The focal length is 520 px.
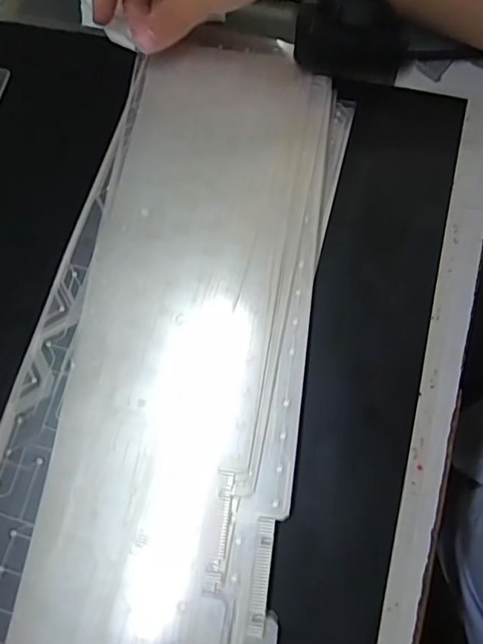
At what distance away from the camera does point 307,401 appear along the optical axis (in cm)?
29.8

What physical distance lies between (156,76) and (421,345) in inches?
10.05

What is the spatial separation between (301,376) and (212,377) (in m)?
0.052

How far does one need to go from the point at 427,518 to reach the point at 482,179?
22.2cm

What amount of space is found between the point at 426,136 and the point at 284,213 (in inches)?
4.72

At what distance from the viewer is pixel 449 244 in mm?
327

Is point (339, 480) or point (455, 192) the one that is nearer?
point (339, 480)

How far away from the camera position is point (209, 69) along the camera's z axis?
1.212ft

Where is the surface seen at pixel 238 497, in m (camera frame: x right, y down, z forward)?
(0.000, 0.097, 0.282)

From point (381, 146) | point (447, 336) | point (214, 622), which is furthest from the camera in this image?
point (381, 146)

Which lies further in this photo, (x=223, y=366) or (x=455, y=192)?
(x=455, y=192)

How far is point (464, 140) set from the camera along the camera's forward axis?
34.7cm

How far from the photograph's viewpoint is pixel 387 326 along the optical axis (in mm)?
302

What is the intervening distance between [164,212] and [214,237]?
0.036 metres

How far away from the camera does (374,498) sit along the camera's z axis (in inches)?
11.06

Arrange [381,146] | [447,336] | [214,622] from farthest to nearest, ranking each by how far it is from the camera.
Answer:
[381,146] → [447,336] → [214,622]

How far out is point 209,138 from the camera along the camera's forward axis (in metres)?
0.353

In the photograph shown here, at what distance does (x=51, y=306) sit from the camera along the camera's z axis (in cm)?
32.3

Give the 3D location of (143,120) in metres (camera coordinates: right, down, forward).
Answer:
(-0.064, -0.135, 0.358)

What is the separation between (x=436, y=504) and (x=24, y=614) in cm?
23.3

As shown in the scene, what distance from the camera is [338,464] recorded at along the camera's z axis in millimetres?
288

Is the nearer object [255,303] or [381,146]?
[255,303]

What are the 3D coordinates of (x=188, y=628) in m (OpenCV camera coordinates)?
(-0.026, 0.160, 0.266)
